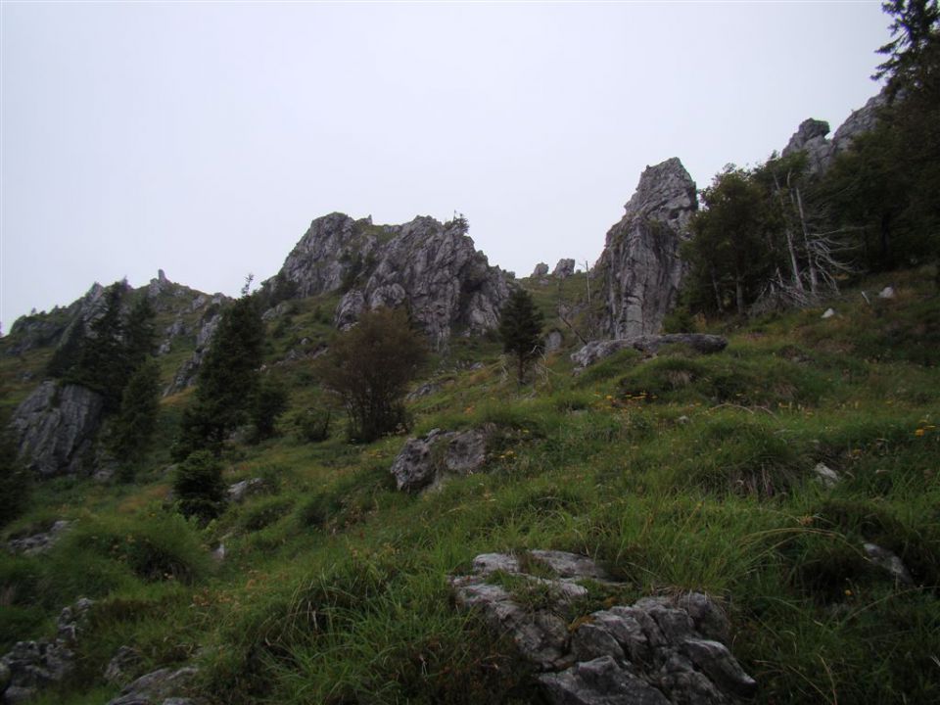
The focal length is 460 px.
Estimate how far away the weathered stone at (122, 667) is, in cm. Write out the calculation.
Edges: (134, 648), (109, 683)
Actual size ≈ 35.0 cm
Size in pixels = √((134 − 109)² + (683 − 648)²) = 43 px
Distance from the camera = focal length × actual size / size in pixels = 460 × 35.0 / 43 = 374.4 cm
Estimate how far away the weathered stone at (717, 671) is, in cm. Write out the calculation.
Edges: (690, 638), (751, 695)
Actual size ≈ 39.7 cm
Size in pixels = √((751 − 690)² + (695 − 638)²) = 83 px
Distance from the camera = focal length × actual size / size in pixels = 460 × 39.7 / 83 = 220.0 cm
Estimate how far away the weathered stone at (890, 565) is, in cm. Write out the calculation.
Edges: (862, 546), (912, 581)
Actual size ≈ 37.4 cm
Size in pixels = √((912 − 862)² + (581 − 546)²) = 61 px
Distance from the camera = focal length × actual size / size in pixels = 460 × 37.4 / 61 = 282.0 cm
